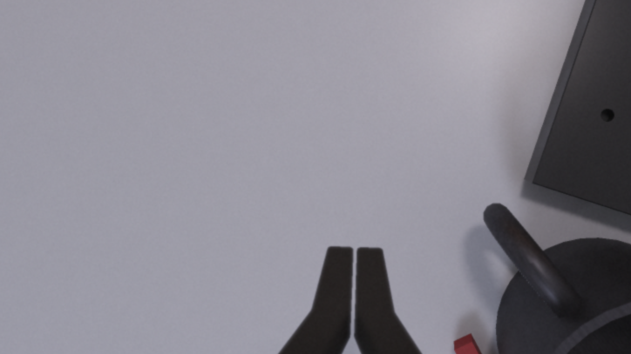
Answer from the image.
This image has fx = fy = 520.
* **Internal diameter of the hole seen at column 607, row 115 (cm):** 0.5
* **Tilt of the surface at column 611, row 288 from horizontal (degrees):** 90
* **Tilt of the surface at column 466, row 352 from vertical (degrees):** 90
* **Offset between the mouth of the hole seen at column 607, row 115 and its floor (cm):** 0.7
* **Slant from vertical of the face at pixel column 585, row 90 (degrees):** 90
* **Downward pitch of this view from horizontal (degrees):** 75
